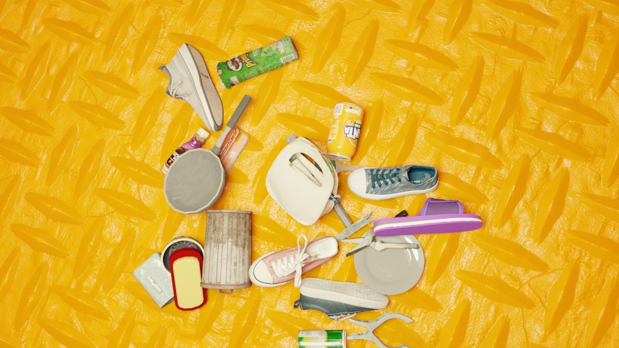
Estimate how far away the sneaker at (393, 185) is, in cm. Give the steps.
Edges: (347, 183), (438, 179)
Real size across the view ≈ 23.1 cm
Apparent size = √((438 − 347)² + (183 − 179)²) = 91 px
Focal length ≈ 440 px
Distance = focal length × real size ÷ apparent size = 440 × 23.1 ÷ 91 = 111.7 cm
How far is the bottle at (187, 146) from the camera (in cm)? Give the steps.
Edges: (161, 172), (207, 131)
Real size across the view ≈ 17.1 cm
Apparent size = √((207 − 161)² + (172 − 131)²) = 62 px
Distance = focal length × real size ÷ apparent size = 440 × 17.1 ÷ 62 = 121.4 cm
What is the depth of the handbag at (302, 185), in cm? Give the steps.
Edges: (278, 154), (333, 207)
Real size across the view ≈ 19.4 cm
Apparent size = √((333 − 278)² + (207 − 154)²) = 76 px
Distance = focal length × real size ÷ apparent size = 440 × 19.4 ÷ 76 = 112.3 cm
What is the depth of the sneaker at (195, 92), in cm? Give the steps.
Edges: (180, 46), (216, 131)
Real size across the view ≈ 25.7 cm
Apparent size = √((216 − 180)² + (131 − 46)²) = 92 px
Distance = focal length × real size ÷ apparent size = 440 × 25.7 ÷ 92 = 122.9 cm
